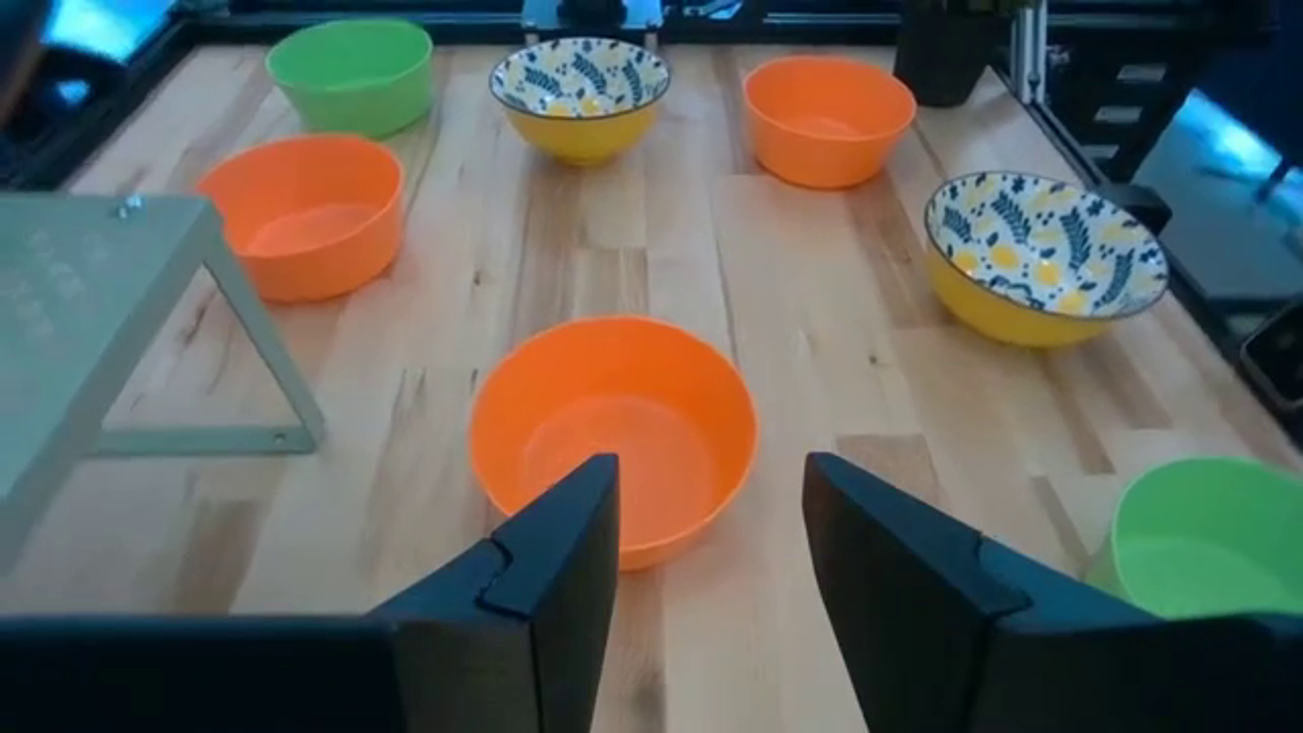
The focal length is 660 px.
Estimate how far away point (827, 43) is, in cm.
61.2
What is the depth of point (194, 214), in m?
0.214
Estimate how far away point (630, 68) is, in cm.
48.5
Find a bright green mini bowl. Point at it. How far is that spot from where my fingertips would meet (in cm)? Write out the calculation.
Where the fingertips would meet: at (717, 488), depth ~ 11.0 cm
Bright green mini bowl: at (351, 64), depth ~ 52.8 cm
Forward = object depth - fingertip depth = 52.8 - 11.0 = 41.8 cm
Right of the fingertips ~ -25.7 cm
Down from the fingertips ~ -26.9 cm
Total distance = sqrt(forward**2 + right**2 + down**2) = sqrt(41.8**2 + (-25.7)**2 + (-26.9)**2) = 56.0 cm
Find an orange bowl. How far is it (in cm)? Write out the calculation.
Position in the image: (829, 104)
Edge pixels: (748, 122), (911, 122)
Span in the image = 911 - 748 = 163 px
Real span ~ 11.3 cm
Distance = focal length * real span / span in the image = 660 * 11.3 / 163 = 45.8 cm
